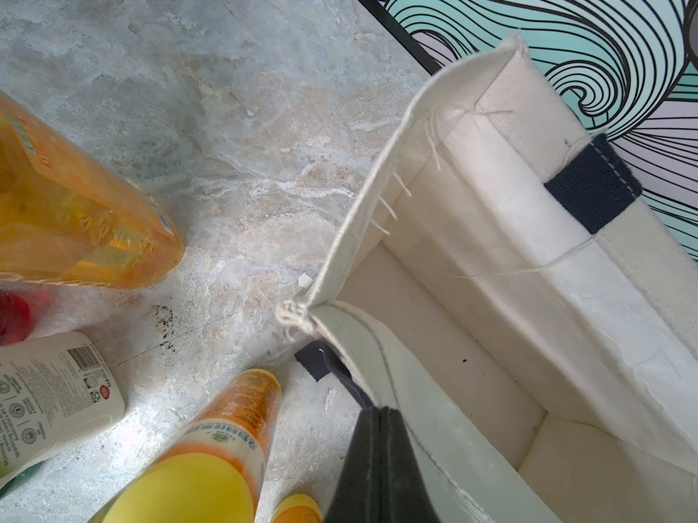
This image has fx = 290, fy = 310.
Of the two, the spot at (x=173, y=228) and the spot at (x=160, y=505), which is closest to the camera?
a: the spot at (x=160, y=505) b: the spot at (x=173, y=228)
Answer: a
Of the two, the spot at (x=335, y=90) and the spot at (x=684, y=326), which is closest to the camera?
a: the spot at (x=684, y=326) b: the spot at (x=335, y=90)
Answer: a
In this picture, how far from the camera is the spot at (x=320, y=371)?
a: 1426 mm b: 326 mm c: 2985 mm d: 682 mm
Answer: b
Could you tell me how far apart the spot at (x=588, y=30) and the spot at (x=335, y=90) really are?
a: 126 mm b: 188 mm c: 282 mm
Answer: c
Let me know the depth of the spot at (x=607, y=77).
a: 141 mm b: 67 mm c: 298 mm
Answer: c
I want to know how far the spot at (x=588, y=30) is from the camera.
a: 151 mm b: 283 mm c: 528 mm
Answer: b
